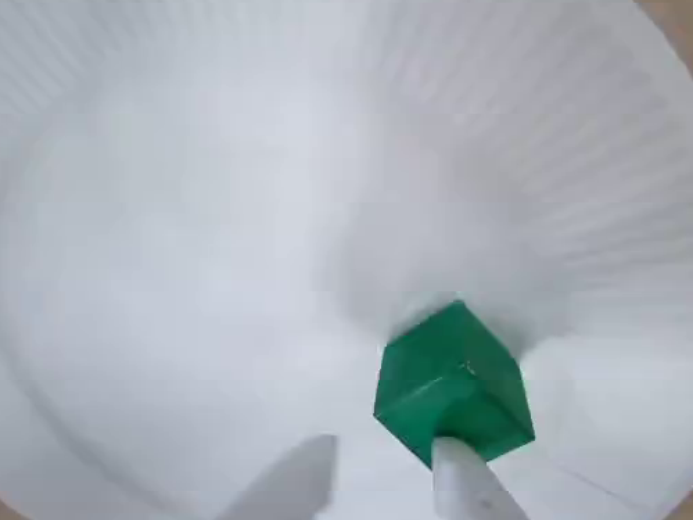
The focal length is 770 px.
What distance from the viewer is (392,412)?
0.123 m

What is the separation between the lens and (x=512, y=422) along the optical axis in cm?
12.1

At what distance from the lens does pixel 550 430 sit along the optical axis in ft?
0.495

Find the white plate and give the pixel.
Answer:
(119, 192)

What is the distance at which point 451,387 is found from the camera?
119 mm

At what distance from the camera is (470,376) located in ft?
0.386
